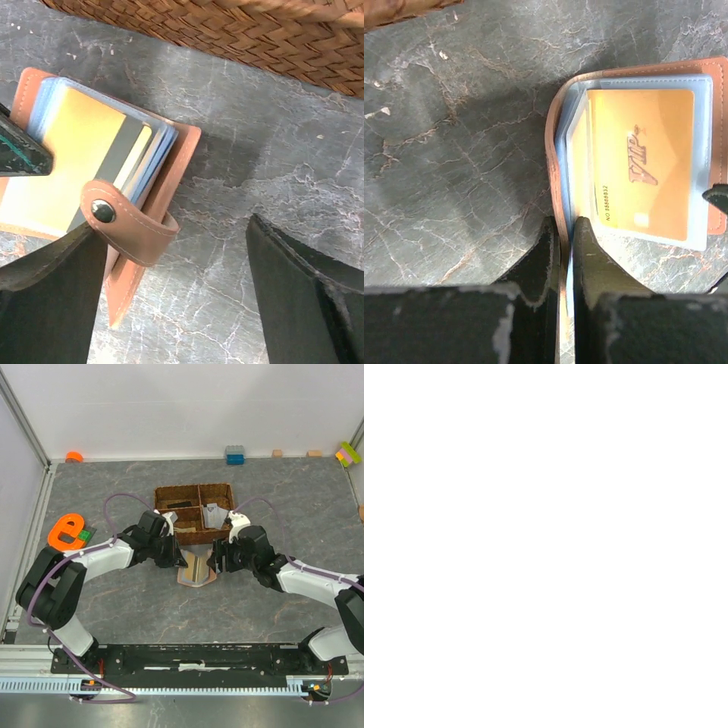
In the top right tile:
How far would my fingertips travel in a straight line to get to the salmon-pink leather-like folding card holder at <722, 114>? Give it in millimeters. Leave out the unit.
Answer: 83
